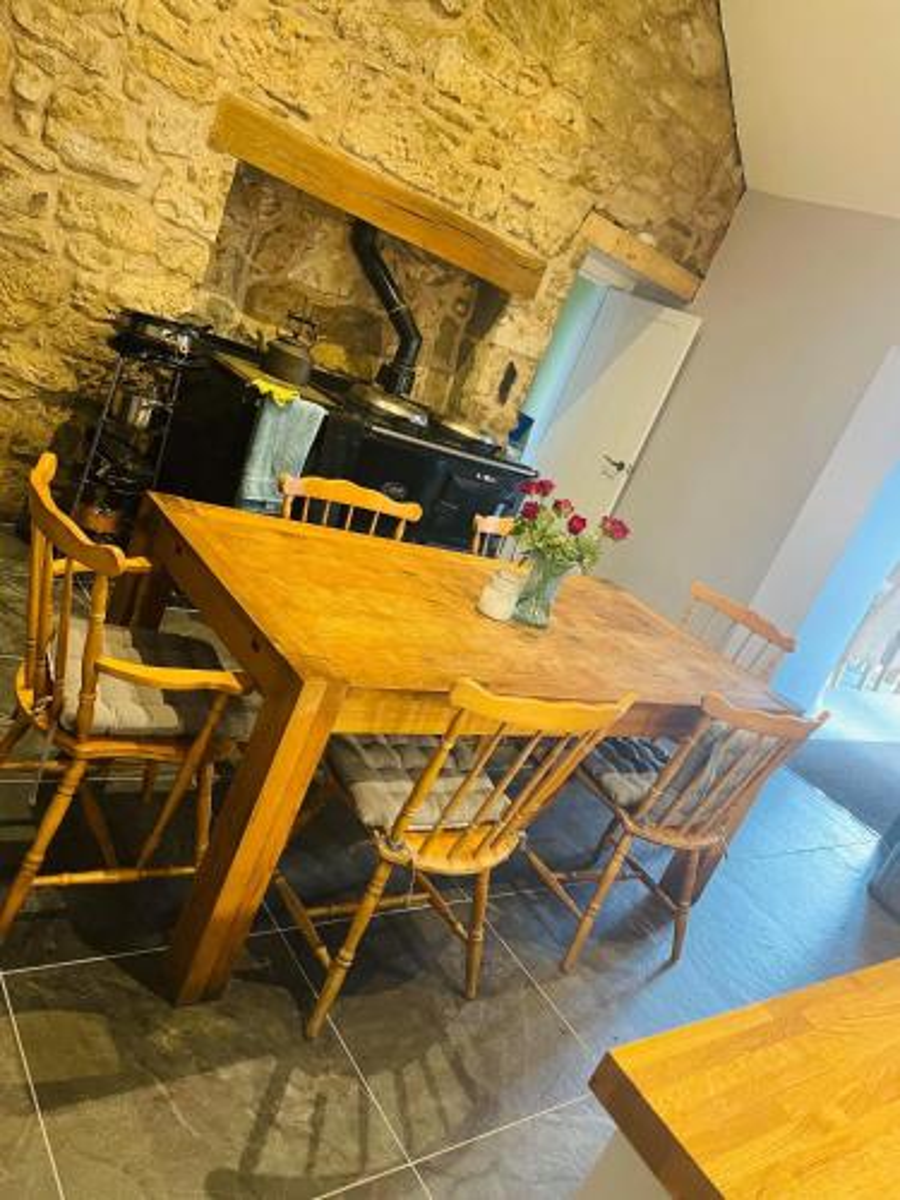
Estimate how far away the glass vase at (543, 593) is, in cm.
223.4
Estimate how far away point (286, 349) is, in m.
3.430
